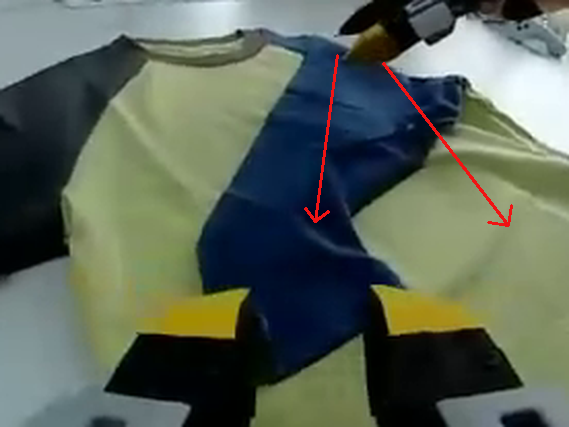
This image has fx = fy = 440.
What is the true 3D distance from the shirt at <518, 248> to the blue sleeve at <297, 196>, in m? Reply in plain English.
~0.117 m
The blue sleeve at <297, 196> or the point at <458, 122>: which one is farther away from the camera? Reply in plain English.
The point at <458, 122> is the more distant one.
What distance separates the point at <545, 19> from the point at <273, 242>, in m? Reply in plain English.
About 0.923 m apart.
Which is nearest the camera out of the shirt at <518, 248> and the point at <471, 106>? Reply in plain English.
The shirt at <518, 248>, I think.
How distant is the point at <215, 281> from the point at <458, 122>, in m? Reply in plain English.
I'd say 0.234 m.
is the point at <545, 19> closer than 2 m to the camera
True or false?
true
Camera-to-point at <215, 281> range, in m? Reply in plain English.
Close to 0.157 m.
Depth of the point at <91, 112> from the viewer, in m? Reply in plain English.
Somewhere near 0.229 m.
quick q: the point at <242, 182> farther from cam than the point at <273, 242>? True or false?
true
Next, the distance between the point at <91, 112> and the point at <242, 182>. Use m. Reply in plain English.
I'd say 0.103 m.
